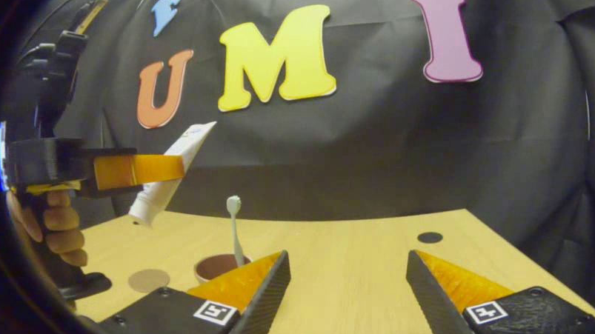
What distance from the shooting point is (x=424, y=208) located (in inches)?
20.53

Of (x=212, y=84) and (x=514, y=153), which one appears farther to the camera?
(x=212, y=84)

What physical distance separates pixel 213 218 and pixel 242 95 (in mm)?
421

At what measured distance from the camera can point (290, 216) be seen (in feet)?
2.091

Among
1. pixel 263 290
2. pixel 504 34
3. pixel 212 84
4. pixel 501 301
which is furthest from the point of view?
pixel 212 84

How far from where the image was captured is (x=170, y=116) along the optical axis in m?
0.714

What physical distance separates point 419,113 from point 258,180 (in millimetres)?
450

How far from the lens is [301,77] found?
1.831 feet

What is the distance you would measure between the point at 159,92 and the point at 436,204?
99.1 cm

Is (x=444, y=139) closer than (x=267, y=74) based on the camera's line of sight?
Yes

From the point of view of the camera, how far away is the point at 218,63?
645 millimetres

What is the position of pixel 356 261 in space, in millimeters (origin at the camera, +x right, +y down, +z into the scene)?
(94, 191, 378)

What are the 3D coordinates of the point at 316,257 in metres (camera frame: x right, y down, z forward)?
(0.027, 0.193, 0.417)

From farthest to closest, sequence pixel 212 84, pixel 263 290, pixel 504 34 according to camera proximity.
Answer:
pixel 212 84 → pixel 504 34 → pixel 263 290

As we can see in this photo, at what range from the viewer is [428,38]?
0.412m

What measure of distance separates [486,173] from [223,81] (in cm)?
77.6

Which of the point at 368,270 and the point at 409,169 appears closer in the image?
the point at 368,270

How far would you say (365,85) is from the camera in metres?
0.502

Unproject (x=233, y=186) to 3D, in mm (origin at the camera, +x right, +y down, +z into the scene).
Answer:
(-188, 64, 667)

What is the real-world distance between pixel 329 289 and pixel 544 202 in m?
0.609

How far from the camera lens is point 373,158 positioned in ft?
1.750

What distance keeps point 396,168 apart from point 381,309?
1.232 feet

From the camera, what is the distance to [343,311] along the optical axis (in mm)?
256
